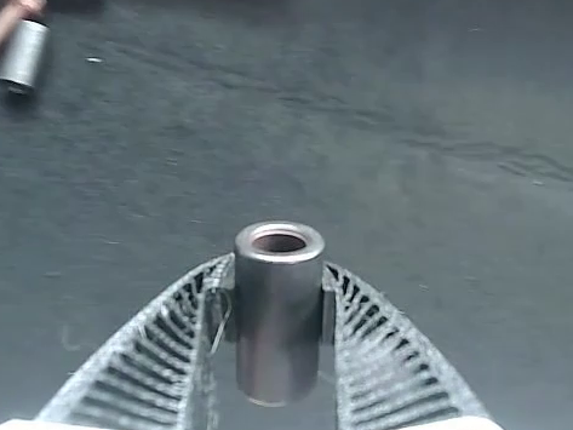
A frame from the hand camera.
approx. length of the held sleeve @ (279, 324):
4 cm
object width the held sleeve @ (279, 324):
2 cm
